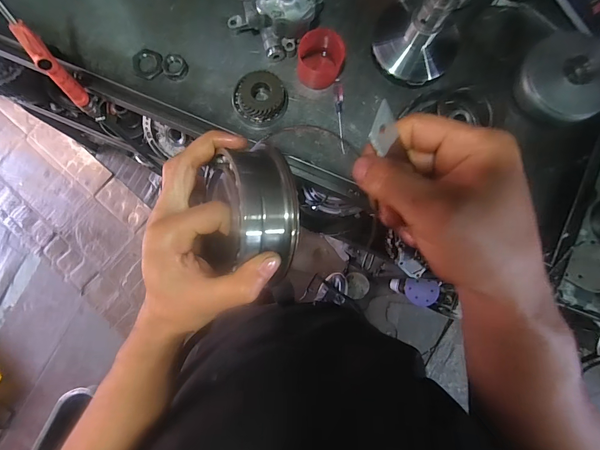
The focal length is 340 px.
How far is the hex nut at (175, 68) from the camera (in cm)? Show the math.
Opposite edges: (175, 53), (175, 80)
Actual span ≈ 4.1 cm
Span in pixels = 80 − 53 = 27 px
Depth = focal length × actual span / span in pixels = 340 × 4.1 / 27 = 51.6 cm
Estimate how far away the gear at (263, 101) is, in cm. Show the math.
Opposite edges: (260, 70), (260, 126)
Actual span ≈ 8.5 cm
Span in pixels = 126 − 70 = 56 px
Depth = focal length × actual span / span in pixels = 340 × 8.5 / 56 = 51.6 cm
